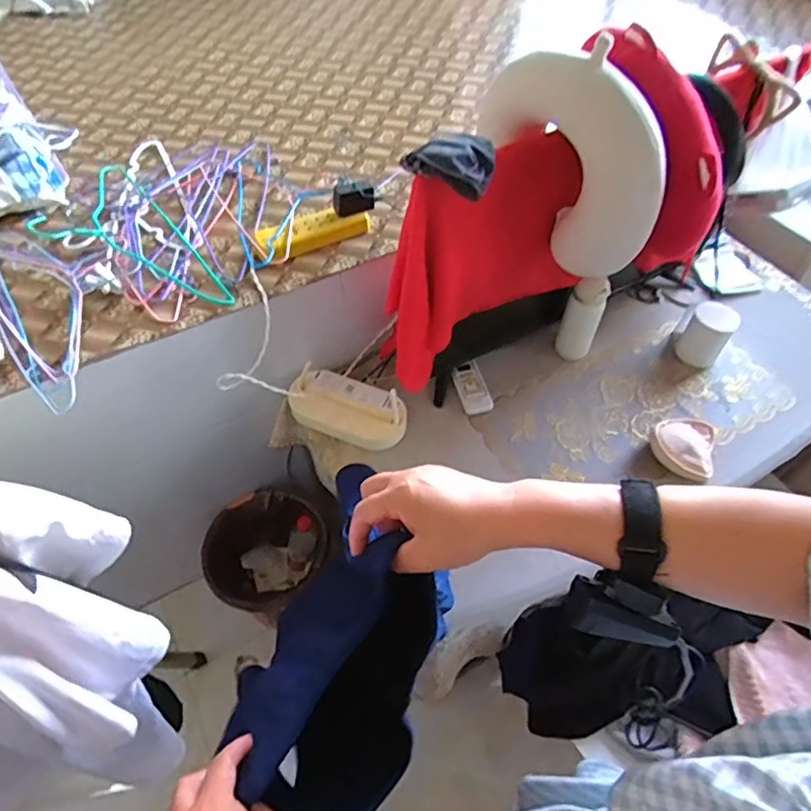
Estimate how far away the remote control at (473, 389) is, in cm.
110.7
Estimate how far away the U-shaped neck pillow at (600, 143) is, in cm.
88.8
